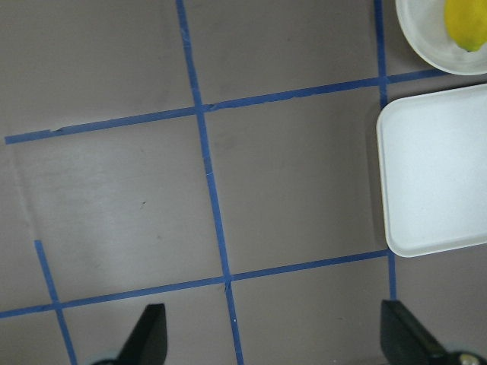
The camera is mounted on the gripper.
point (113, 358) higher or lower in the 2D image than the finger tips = lower
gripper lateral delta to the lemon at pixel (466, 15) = 231 mm right
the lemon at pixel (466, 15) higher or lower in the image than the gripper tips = higher
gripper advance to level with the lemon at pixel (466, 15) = 254 mm
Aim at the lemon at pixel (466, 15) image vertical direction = up
